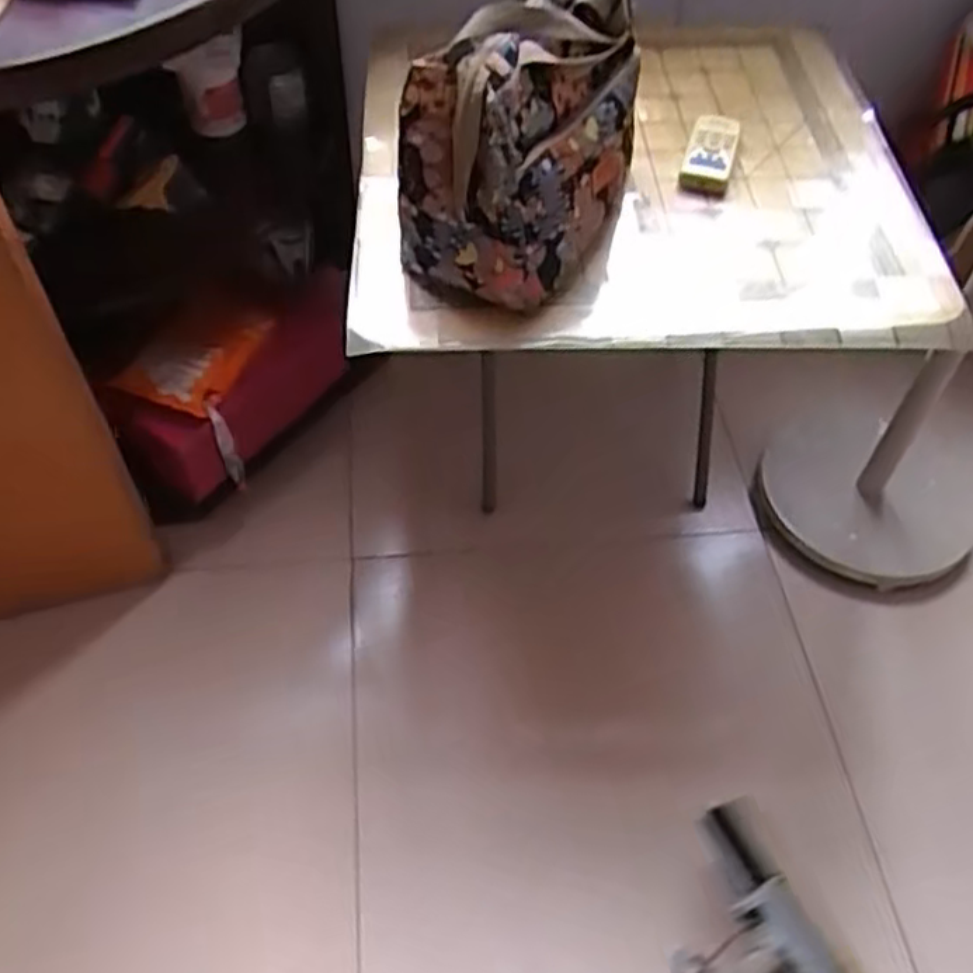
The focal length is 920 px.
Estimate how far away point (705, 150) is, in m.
1.028
